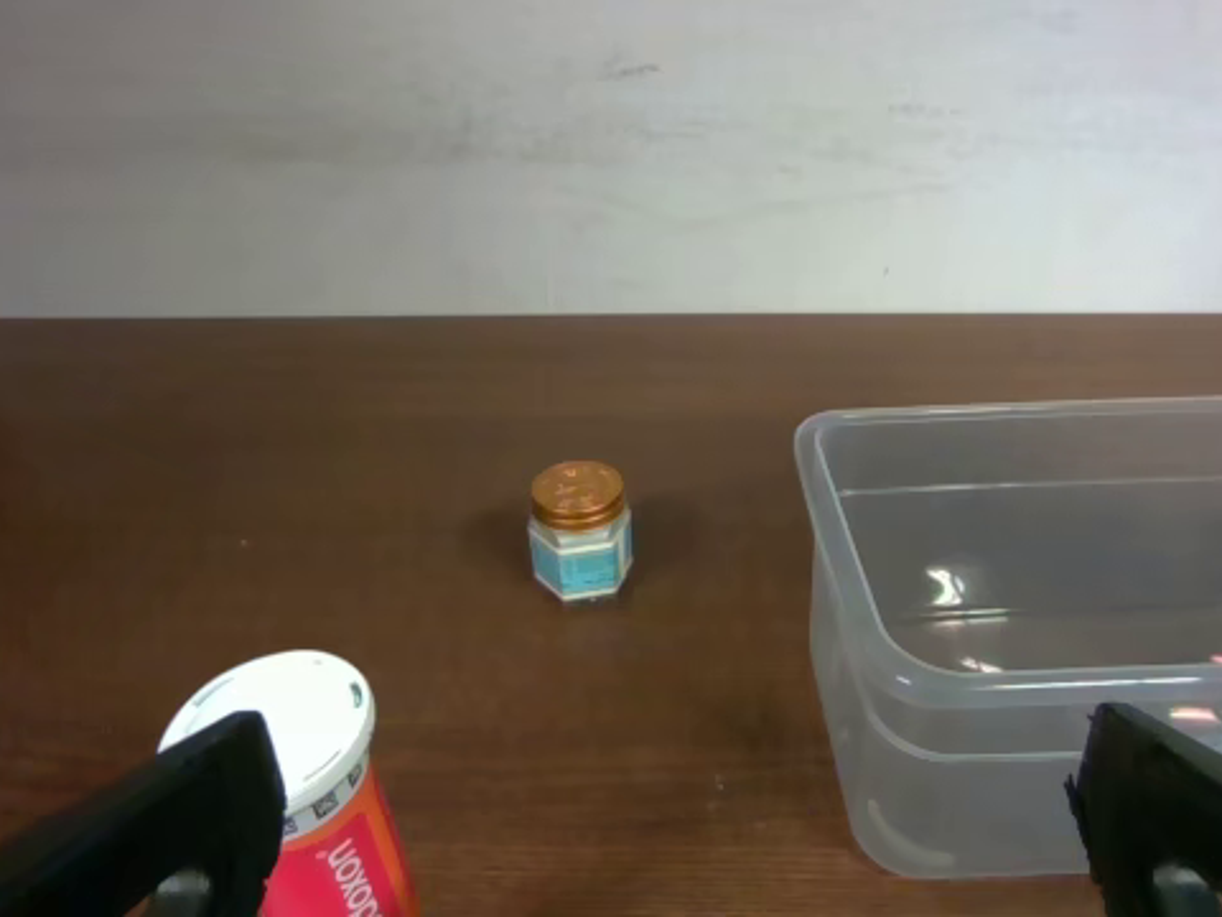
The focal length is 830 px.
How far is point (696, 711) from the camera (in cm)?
30.9
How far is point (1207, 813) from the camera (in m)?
0.073
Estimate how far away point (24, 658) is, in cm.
33.2
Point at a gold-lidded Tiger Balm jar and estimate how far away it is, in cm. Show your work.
Location: (579, 536)
Edge pixels: (580, 462), (580, 599)
Size in the image = 599 - 462 = 137 px
Physical size ~ 5.9 cm
Distance = focal length * physical size / size in the image = 830 * 5.9 / 137 = 35.7 cm
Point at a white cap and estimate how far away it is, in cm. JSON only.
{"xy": [304, 686], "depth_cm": 16.3}
